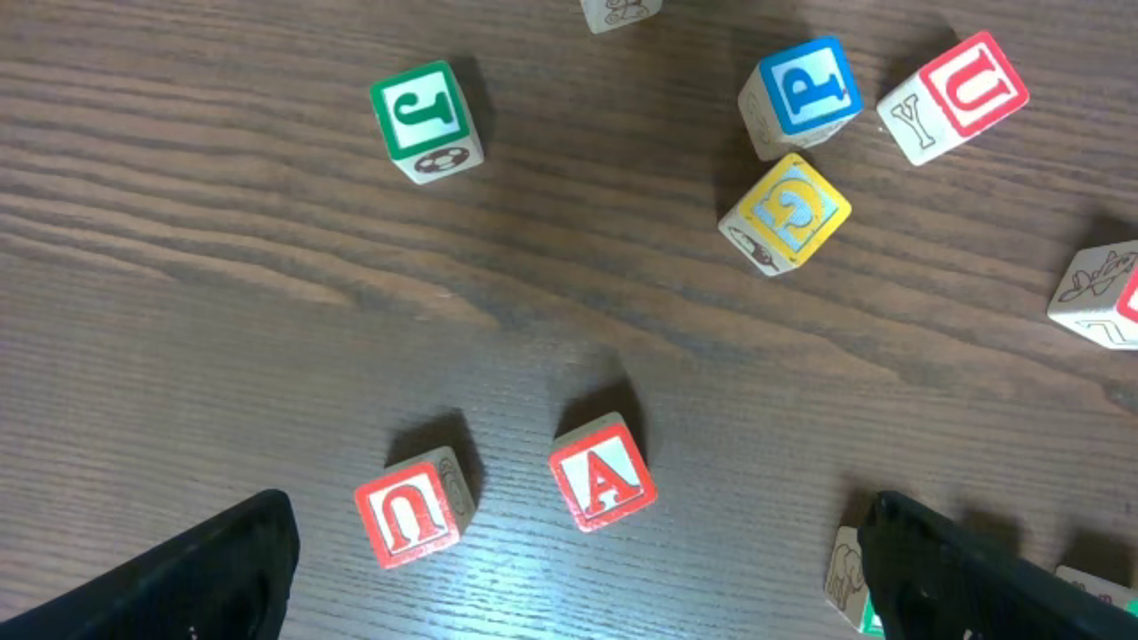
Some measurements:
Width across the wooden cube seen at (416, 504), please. I'd say 3.7 centimeters.
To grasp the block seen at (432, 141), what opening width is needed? I'd say 3.1 centimeters.
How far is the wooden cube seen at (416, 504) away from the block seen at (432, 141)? My estimate is 12.6 centimeters.
